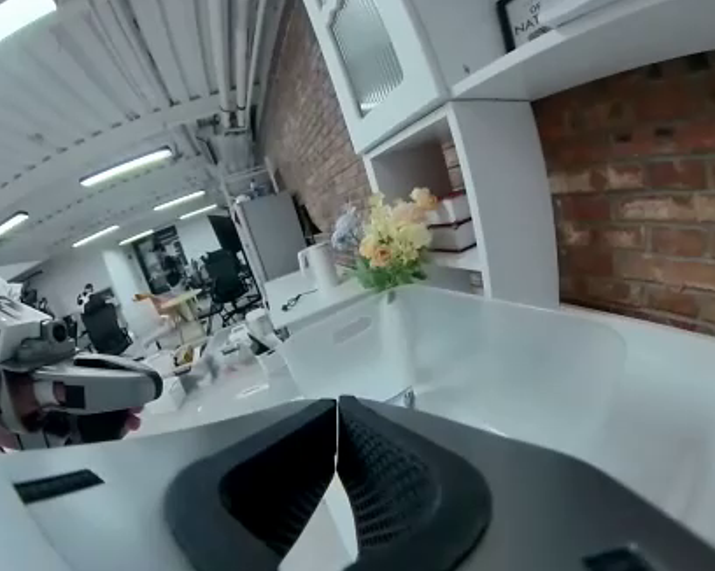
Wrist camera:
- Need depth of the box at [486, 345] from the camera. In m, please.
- Approx. 0.37 m.
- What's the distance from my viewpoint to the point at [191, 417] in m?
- Approx. 1.81 m.
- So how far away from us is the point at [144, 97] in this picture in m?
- Approx. 1.86 m.
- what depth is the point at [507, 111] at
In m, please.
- Approx. 0.37 m.
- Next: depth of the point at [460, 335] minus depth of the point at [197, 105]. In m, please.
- Approx. -1.97 m.
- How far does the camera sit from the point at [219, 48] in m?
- Approx. 1.29 m.
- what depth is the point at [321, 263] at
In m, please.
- Approx. 1.46 m.
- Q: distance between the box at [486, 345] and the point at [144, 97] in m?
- Approx. 3.44 m.
